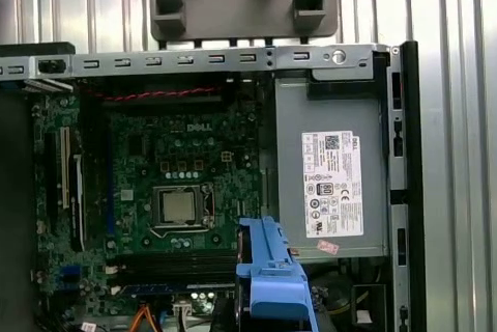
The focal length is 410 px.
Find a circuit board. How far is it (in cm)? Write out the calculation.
Position in the image: (136, 183)
Edge pixels: (36, 205), (259, 201)
Size in the image = √((259 - 36)² + (205 - 201)²) = 223 px
Physical size ≈ 24.1 cm
Distance = focal length × physical size / size in the image = 410 × 24.1 / 223 = 44.3 cm
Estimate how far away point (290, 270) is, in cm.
14.9
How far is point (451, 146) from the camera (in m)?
0.459
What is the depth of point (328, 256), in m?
0.303
